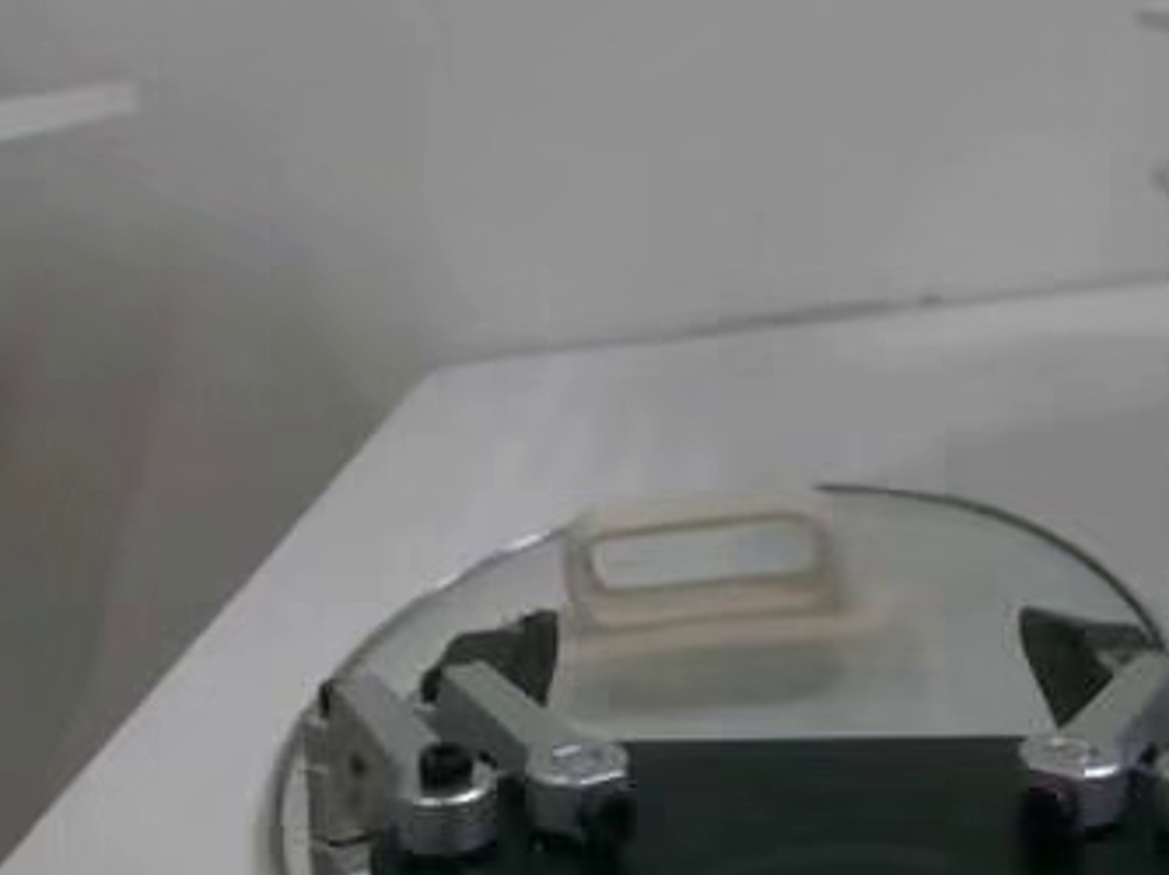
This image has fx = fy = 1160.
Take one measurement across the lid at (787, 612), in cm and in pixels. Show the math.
Real span ≈ 28.5 cm
Edge pixels: (389, 620), (1145, 606)
Apparent span = √((1145 - 389)² + (620 - 606)²) = 756 px
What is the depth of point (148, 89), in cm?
74.7
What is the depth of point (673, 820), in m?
0.156
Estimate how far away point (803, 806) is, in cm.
15.7
